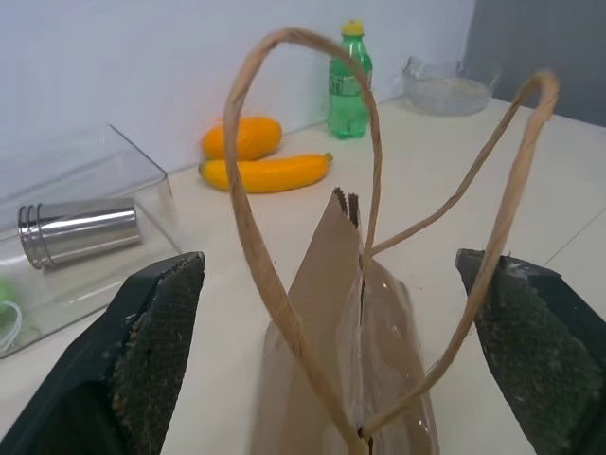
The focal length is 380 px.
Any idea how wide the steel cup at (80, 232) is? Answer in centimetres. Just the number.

5.3

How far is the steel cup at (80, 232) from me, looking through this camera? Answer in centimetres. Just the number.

34.3

